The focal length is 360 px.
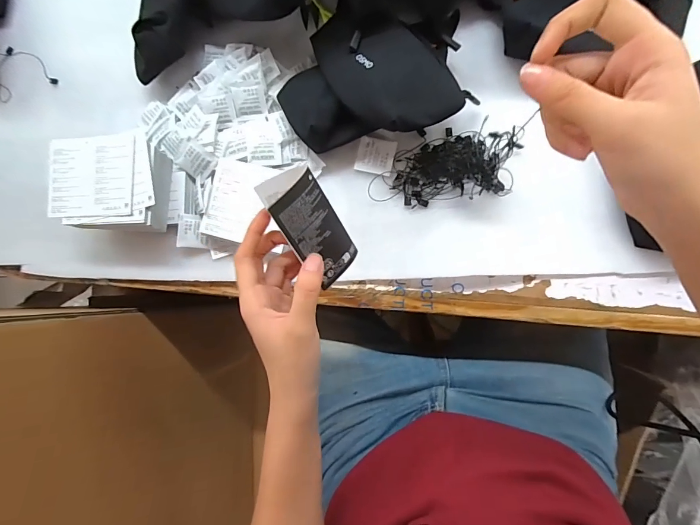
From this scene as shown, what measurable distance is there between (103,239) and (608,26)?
545 mm

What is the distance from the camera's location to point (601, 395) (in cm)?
42.2

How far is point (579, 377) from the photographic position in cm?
42.4

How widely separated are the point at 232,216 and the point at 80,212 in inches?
6.90

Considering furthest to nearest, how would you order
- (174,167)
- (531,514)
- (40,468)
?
(174,167)
(40,468)
(531,514)

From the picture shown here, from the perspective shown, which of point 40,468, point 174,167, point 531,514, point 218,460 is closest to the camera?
point 531,514

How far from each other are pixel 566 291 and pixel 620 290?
0.051 metres

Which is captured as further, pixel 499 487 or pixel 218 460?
pixel 218 460

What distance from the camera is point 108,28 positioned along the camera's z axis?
1.862 ft

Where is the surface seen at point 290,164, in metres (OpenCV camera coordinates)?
(-0.071, -0.116, 0.432)

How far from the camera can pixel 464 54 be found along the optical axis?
0.411 m

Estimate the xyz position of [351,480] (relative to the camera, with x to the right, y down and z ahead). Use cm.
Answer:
(0.2, 23.0, 38.3)

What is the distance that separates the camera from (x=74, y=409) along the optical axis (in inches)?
15.45

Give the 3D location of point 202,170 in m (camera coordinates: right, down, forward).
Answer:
(-0.178, -0.111, 0.439)

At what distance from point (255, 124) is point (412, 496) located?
1.386 ft

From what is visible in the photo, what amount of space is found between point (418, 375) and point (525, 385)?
0.404 ft

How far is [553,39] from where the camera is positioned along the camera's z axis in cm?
19.7

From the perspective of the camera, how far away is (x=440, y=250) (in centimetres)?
39.8

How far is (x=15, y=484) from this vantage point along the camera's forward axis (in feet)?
1.108

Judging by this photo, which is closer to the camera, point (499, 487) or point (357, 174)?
point (499, 487)

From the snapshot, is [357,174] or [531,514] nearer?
[531,514]

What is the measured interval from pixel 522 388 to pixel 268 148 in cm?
40.8

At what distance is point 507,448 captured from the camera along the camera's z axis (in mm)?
344
